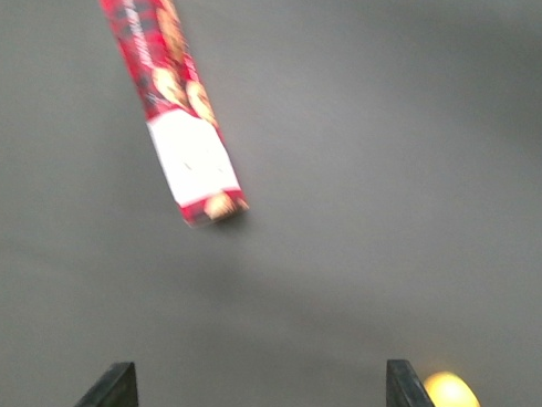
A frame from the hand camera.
pixel x=77, y=131 observed depth: 47.4 cm
depth reading for pixel x=325, y=320: 45.6 cm
lens-to-pixel x=261, y=350 distance: 46.2 cm
pixel x=506, y=265 distance to camera: 44.1 cm
distance from camera to pixel x=494, y=302: 44.3 cm
direct distance pixel x=325, y=320–pixel x=236, y=199: 16.5 cm
viewer distance to pixel x=375, y=150: 44.7 cm
distance camera to pixel x=236, y=199: 41.1 cm
